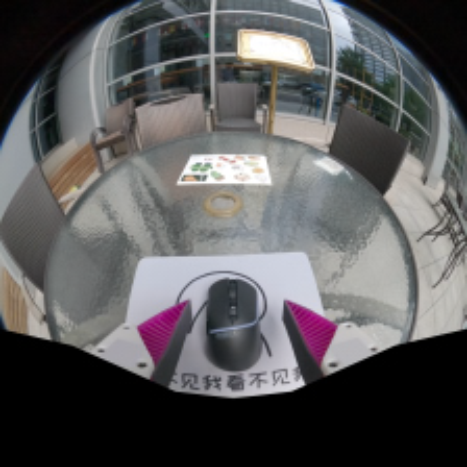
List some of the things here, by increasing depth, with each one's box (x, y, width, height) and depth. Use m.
black computer mouse: [206, 279, 57, 92]; 0.155 m
white mouse pad: [127, 252, 196, 146]; 0.238 m
white printed sheet: [177, 154, 94, 32]; 0.436 m
wicker chair: [136, 94, 70, 56]; 1.029 m
wicker chair: [211, 83, 56, 50]; 1.924 m
wicker chair: [90, 98, 46, 75]; 2.038 m

